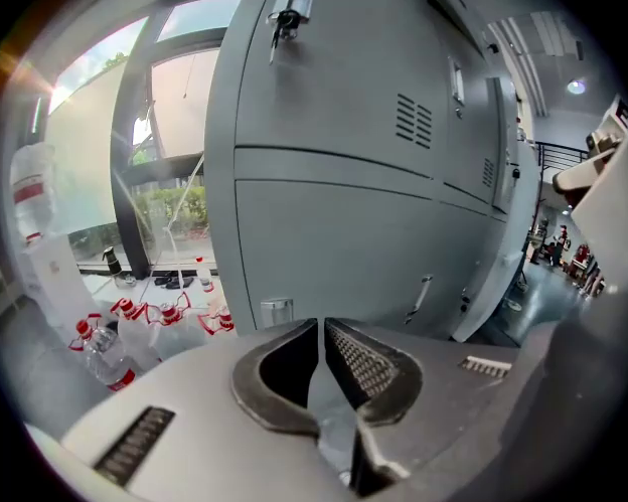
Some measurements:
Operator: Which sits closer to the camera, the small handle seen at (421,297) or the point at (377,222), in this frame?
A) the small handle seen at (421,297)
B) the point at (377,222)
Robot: B) the point at (377,222)
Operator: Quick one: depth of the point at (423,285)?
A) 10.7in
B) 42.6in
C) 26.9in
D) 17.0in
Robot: A) 10.7in
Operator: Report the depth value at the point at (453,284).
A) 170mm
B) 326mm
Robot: B) 326mm
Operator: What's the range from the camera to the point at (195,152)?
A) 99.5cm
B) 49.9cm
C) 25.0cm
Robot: B) 49.9cm
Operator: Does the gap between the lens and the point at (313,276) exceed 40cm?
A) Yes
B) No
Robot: B) No
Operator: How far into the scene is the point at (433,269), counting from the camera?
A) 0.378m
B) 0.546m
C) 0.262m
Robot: C) 0.262m
